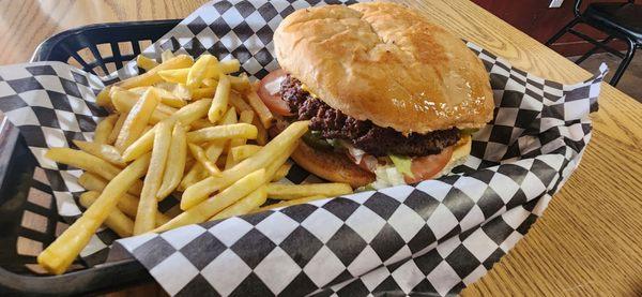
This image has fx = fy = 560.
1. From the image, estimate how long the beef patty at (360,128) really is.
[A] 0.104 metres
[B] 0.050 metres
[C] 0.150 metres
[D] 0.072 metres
[A] 0.104 metres
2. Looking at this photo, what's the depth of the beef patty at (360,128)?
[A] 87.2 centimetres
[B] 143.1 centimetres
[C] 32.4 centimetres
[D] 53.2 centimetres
[C] 32.4 centimetres
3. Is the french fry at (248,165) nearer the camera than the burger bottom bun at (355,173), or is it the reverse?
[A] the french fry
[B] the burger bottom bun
[A] the french fry
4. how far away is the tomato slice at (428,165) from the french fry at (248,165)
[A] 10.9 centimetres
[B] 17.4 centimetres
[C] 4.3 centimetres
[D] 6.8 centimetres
[A] 10.9 centimetres
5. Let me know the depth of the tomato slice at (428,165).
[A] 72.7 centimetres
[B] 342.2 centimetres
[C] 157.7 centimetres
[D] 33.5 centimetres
[D] 33.5 centimetres
